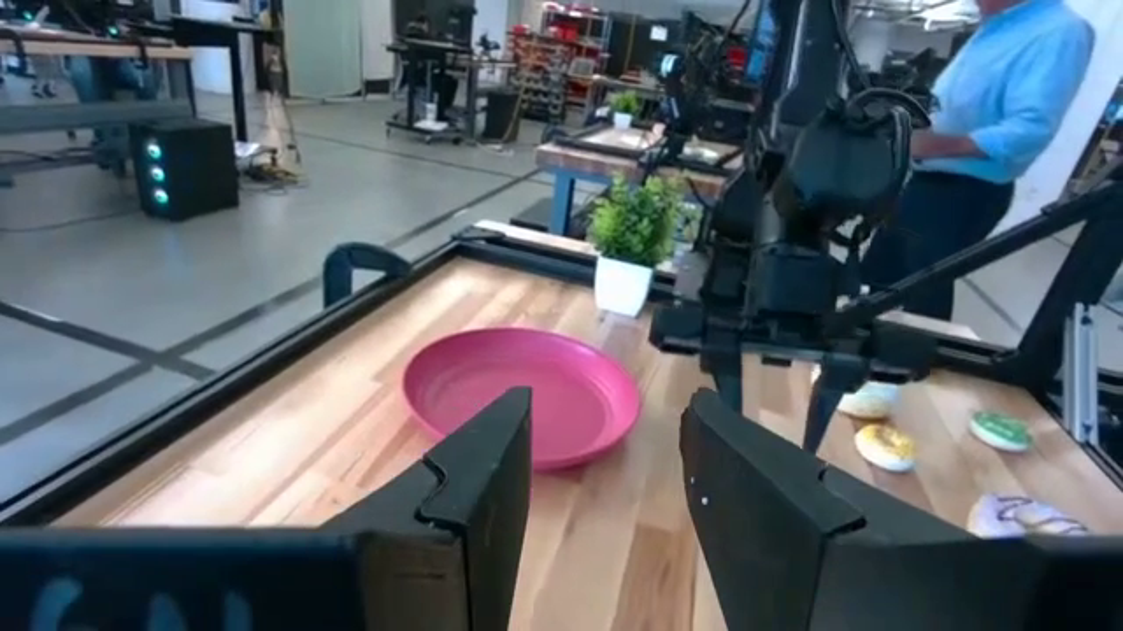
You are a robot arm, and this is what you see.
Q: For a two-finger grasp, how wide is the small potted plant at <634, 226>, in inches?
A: Around 3.9 in, I'd say.
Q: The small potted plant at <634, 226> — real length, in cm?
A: close to 15.4 cm
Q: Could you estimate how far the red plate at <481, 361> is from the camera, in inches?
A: 21.1 in, roughly.
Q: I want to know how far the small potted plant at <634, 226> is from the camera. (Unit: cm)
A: That's 66.1 cm.
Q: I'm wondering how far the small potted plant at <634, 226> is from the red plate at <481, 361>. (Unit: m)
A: About 0.251 m, straight-line.
